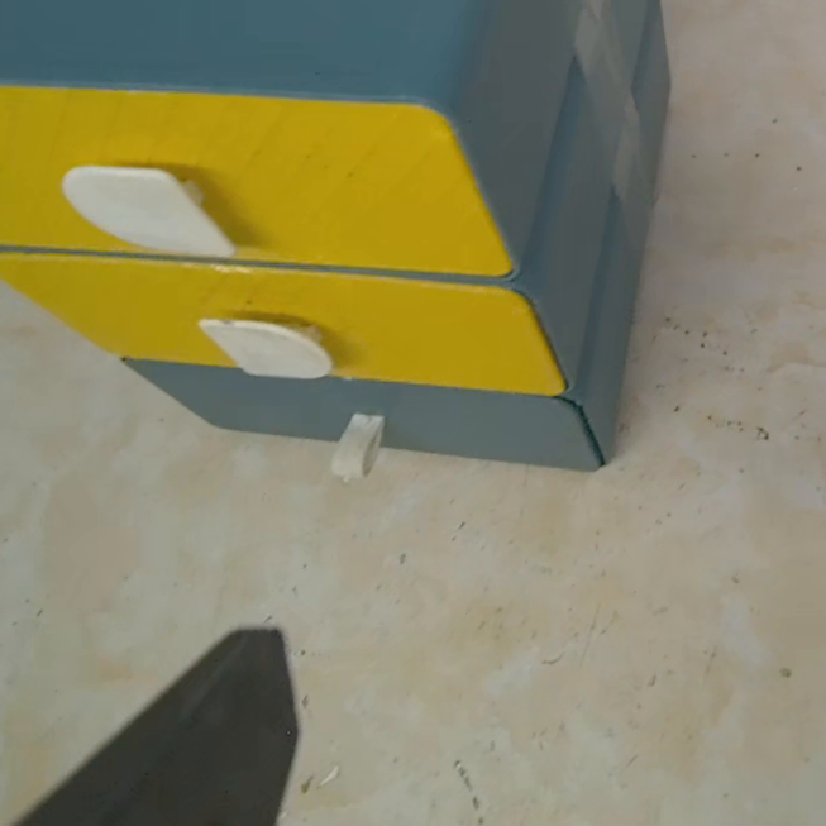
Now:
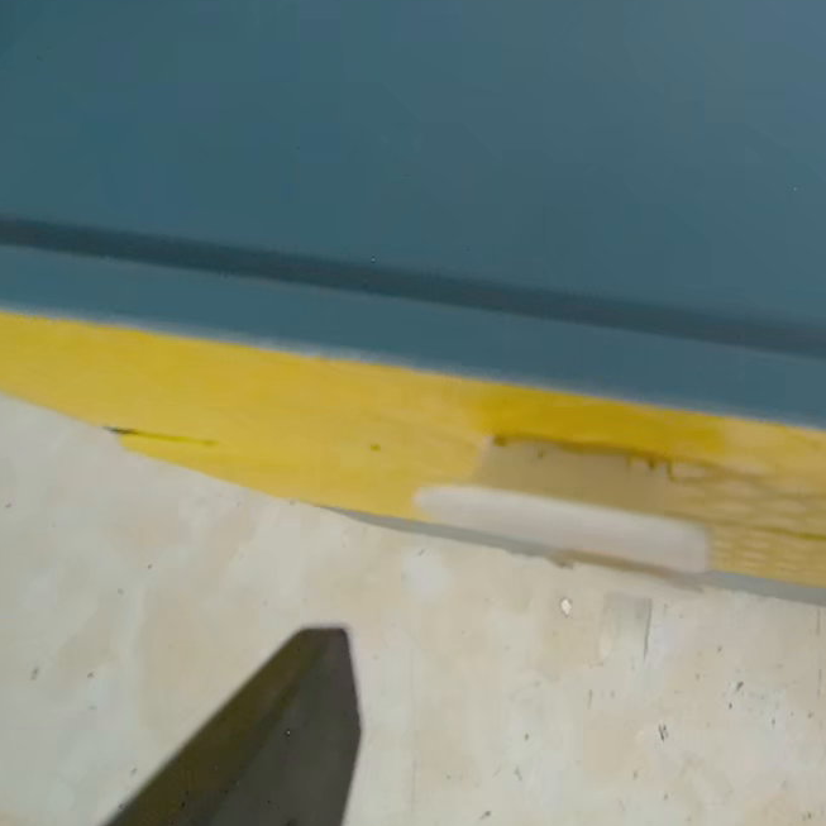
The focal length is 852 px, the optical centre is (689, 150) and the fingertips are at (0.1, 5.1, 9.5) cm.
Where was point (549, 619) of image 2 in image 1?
[332, 487]
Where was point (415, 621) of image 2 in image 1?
[236, 494]
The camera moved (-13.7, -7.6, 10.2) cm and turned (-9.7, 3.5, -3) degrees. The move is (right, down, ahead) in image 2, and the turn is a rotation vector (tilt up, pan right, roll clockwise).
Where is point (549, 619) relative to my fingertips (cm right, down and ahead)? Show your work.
Match in image 1: (332, 487)
Lens distortion: small
Corrected for the turn = (332, 487) rotated by (9.7, -3.5, 3) degrees = (275, 316)
Parallax in y = 316 − 619 = -303 px
Pixels from centre = 316 − 150 = 166 px
Depth = (focal length × move down − pixels from centre × move ahead) ÷ parallax = (852 × (-7.6) − 166 × 10.2) ÷ (-303) = (-6475.2 − 1693.2) ÷ (-303) = -8168.4 ÷ (-303) = 27.0 cm
Right of the camera ≈ -4.4 cm
Down from the camera ≈ 13.8 cm
From the fingertips = (right, down, depth) − fingertips = (-4.4, 13.8, 27.0) − (0.1, 5.1, 9.5) = (-4.5, 8.7, 17.5) cm
Would closing now pinch that exact spot? no
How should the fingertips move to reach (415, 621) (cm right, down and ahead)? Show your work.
Match in image 1: (236, 494)
Lens distortion: small
Corrected for the turn = (236, 494) rotated by (9.7, -3.5, 3) degrees = (178, 320)
Parallax in y = 320 − 621 = -301 px
Pixels from centre = 320 − 150 = 170 px
Depth = (focal length × move down − pixels from centre × move ahead) ÷ parallax = (852 × (-7.6) − 170 × 10.2) ÷ (-301) = (-6475.2 − 1734) ÷ (-301) = -8209.2 ÷ (-301) = 27.3 cm
Right of the camera ≈ -8.8 cm
Down from the camera ≈ 14.0 cm
From the fingertips = (right, down, depth) − fingertips = (-8.8, 14.0, 27.3) − (0.1, 5.1, 9.5) = (-8.9, 8.9, 17.8) cm
Would closing now pinch that exact spot? no
